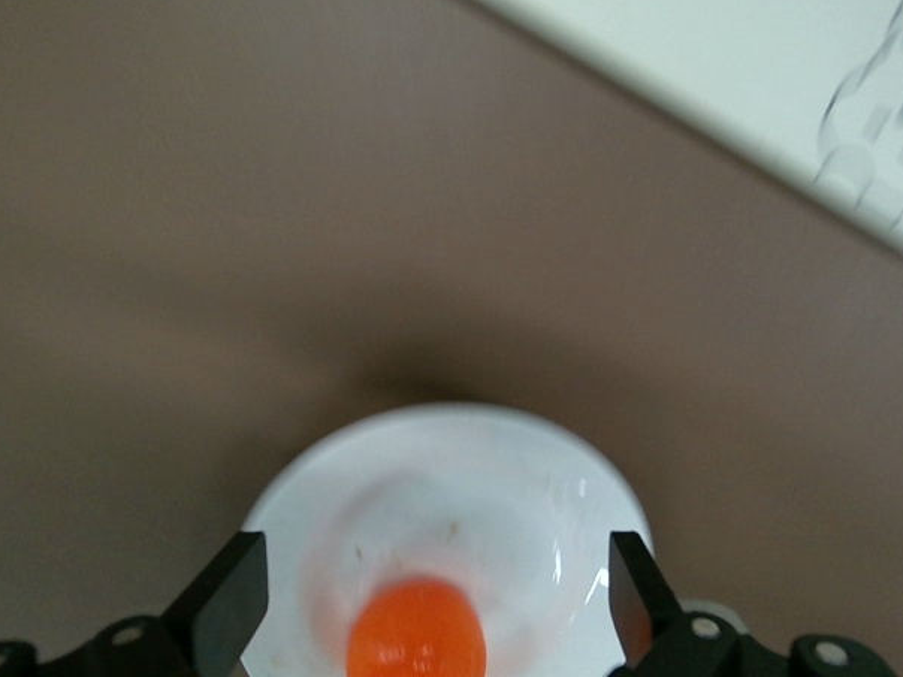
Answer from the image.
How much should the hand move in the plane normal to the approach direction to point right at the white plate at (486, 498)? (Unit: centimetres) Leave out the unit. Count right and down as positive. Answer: 1.6, 5.1
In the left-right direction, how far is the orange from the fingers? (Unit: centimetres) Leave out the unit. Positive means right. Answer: -1.9
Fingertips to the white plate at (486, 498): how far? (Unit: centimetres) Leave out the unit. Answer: 16.9
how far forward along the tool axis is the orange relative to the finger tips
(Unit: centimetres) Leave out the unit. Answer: 12.8
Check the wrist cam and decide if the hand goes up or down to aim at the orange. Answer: down
